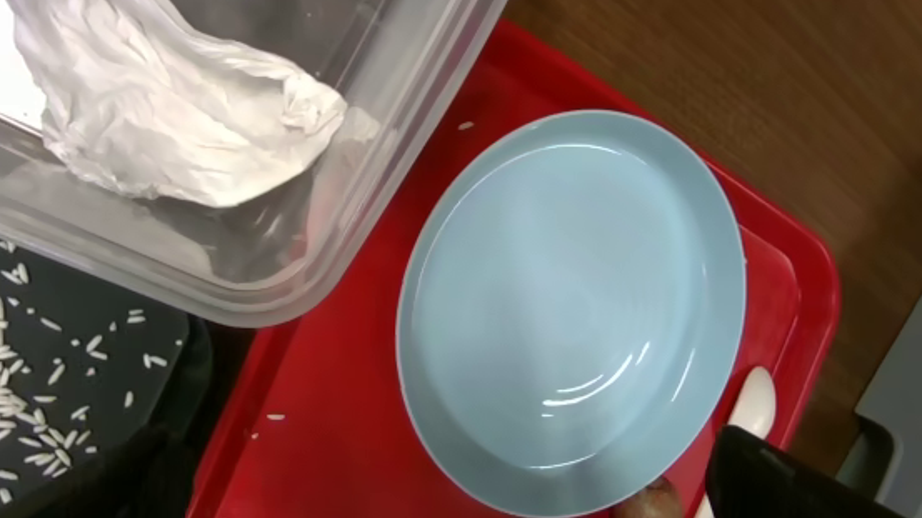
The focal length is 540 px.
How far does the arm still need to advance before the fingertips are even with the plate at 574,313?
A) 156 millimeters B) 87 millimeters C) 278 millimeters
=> A)
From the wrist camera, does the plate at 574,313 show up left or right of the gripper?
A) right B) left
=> A)
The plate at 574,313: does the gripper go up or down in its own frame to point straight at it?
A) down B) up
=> A)
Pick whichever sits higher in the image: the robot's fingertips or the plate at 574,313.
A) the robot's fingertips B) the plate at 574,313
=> B)
